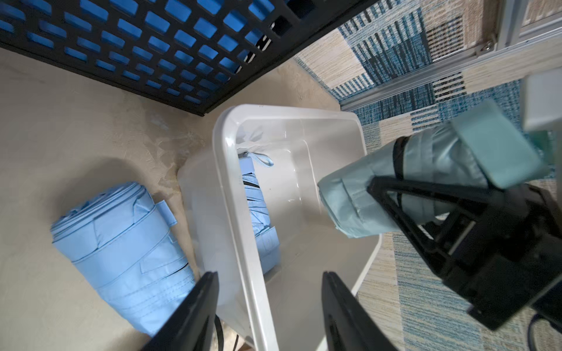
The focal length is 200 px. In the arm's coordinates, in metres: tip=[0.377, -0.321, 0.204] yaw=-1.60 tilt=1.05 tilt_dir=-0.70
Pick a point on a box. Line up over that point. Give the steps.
Box: pixel (226, 170)
Spot straight below the gripper: (162, 256)
Gap right in the image ≈ -0.005 m, ignoring height (the point only appears right of the landing spot because of the viewpoint)
Gap up in the image ≈ 0.059 m
Image right, in the arm's axes = (cos(yaw), sin(yaw)) = (cos(-1.60), sin(-1.60)) = (-0.029, -1.000)
Image up, in the arm's axes = (-sin(yaw), cos(yaw)) = (1.000, -0.029)
Move = gap right · image right + gap up · image up = -0.005 · (-0.029, -1.000) + 0.059 · (1.000, -0.029) = (0.059, 0.003) m
New position = tip + move = (0.377, -0.321) + (0.059, 0.003) = (0.436, -0.318) m
Distance to move = √(0.059² + 0.003²) = 0.059 m
Already lined up (within 0.02 m)? 0.059 ≥ 0.02, so no
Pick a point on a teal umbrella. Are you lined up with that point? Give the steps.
Teal umbrella: pixel (432, 164)
Spot straight below the gripper: (162, 256)
Gap right in the image ≈ 0.121 m
Gap up in the image ≈ 0.070 m
Image right, in the arm's axes = (cos(yaw), sin(yaw)) = (cos(-1.60), sin(-1.60)) = (-0.029, -1.000)
Image up, in the arm's axes = (-sin(yaw), cos(yaw)) = (1.000, -0.029)
Move = gap right · image right + gap up · image up = 0.121 · (-0.029, -1.000) + 0.070 · (1.000, -0.029) = (0.066, -0.123) m
New position = tip + move = (0.377, -0.321) + (0.066, -0.123) = (0.443, -0.444) m
Distance to move = √(0.066² + (-0.123)²) = 0.140 m
Lined up (within 0.02 m)? 0.140 ≥ 0.02, so no
